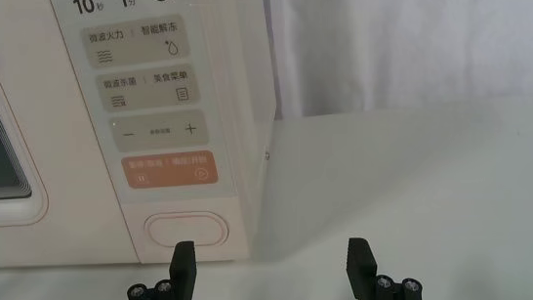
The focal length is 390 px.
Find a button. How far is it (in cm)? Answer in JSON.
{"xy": [168, 229], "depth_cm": 25.4}
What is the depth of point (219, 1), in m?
0.218
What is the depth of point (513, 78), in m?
0.521
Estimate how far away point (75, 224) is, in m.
0.262
